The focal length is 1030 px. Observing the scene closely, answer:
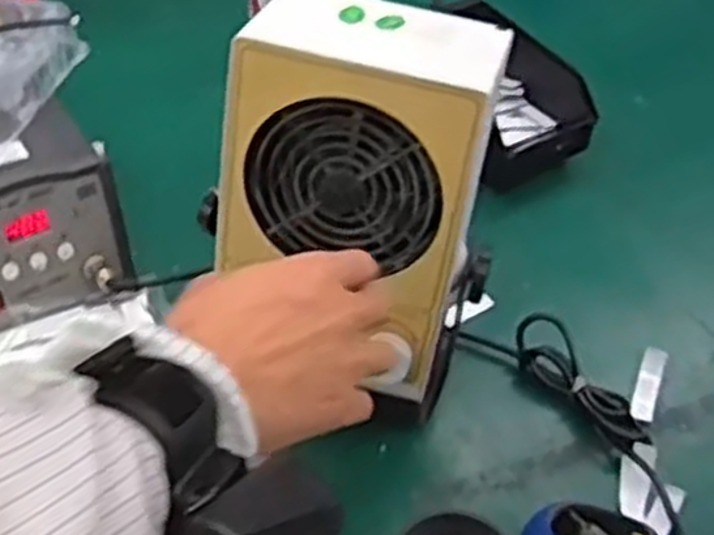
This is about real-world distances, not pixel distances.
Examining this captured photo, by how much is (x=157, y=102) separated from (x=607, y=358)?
626 mm

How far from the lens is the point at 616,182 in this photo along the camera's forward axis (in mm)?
892

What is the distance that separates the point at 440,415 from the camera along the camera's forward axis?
2.228 ft

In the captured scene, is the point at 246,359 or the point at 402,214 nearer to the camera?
the point at 246,359

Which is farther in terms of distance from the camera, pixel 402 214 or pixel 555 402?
pixel 555 402

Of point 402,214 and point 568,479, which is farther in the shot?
point 568,479

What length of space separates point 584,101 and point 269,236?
36.2 cm

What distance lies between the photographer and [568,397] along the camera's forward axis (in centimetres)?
69.5

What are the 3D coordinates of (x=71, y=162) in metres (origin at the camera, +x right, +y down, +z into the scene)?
(-0.194, -0.071, 0.687)

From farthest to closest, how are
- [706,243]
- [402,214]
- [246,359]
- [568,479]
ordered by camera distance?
1. [706,243]
2. [568,479]
3. [402,214]
4. [246,359]

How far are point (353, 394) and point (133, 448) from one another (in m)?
0.16

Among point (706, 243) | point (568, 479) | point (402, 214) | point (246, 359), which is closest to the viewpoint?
point (246, 359)

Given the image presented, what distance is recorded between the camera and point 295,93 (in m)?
0.54

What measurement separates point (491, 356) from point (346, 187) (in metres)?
0.20

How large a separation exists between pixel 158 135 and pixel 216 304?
777 millimetres

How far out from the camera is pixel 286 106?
0.55m

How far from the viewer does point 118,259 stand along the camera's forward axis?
71.3 centimetres

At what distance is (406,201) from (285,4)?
0.420ft

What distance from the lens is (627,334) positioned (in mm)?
743

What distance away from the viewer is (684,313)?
0.78 m

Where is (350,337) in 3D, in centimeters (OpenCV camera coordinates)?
(-0.3, 3.1, 45.1)

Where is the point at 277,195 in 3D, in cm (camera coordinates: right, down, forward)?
(-4.6, -4.1, 58.1)

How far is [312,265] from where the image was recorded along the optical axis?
1.465 ft
